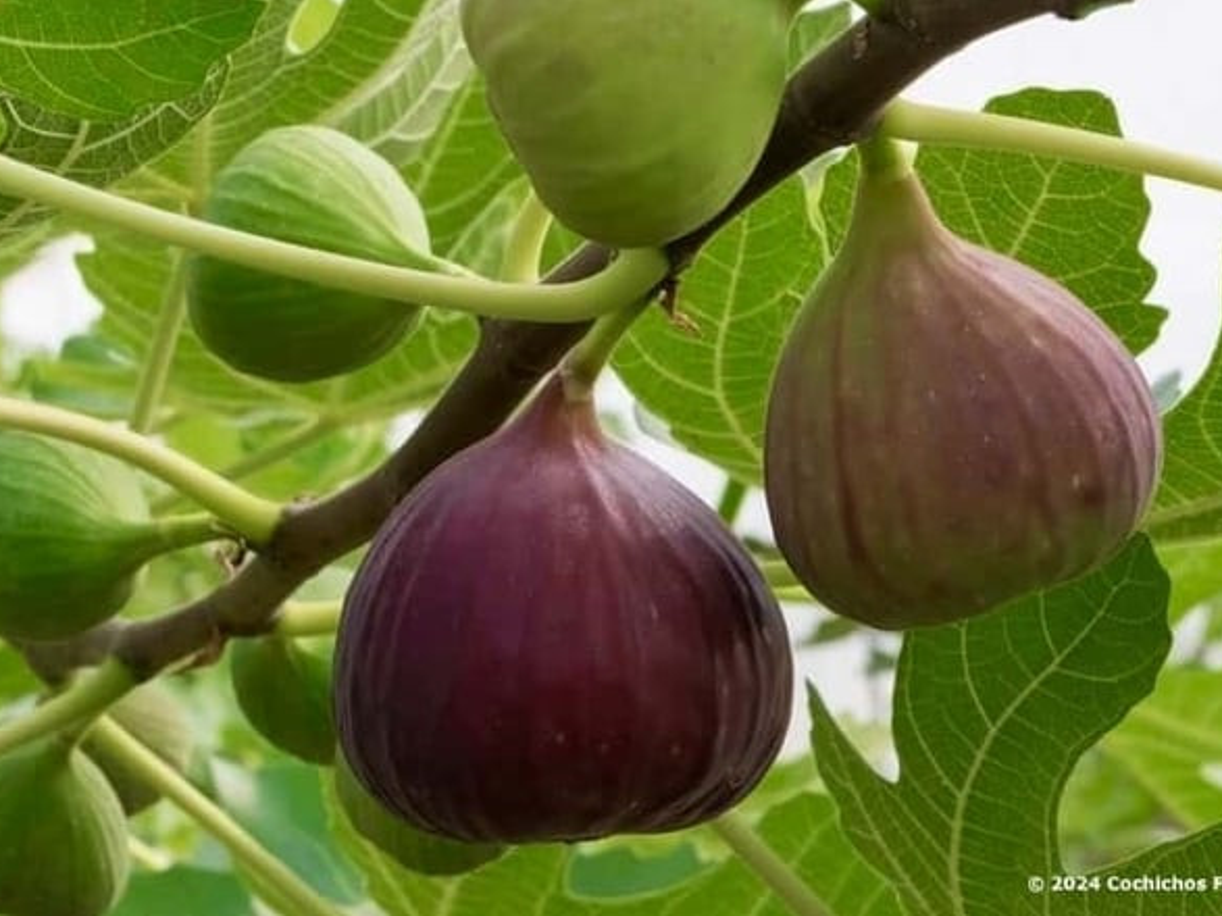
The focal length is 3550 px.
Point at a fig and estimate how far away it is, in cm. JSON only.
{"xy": [948, 425], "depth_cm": 39.0}
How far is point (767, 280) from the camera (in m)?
0.519
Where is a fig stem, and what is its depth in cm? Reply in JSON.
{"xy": [309, 259], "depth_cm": 41.7}
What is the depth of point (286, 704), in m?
0.538
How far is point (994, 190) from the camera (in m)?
0.486
